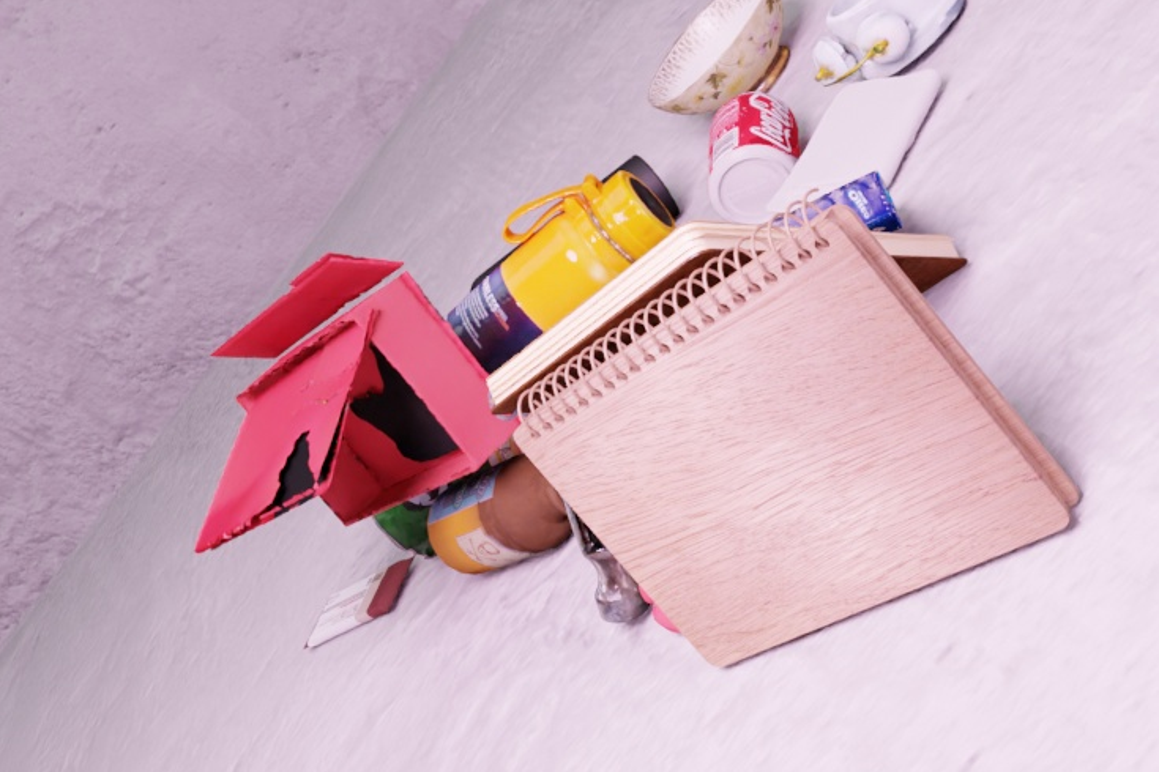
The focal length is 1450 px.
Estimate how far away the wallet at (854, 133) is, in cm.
92.7
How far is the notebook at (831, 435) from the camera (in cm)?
64.1
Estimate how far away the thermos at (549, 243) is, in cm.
118.2
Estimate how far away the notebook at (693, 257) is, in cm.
74.6
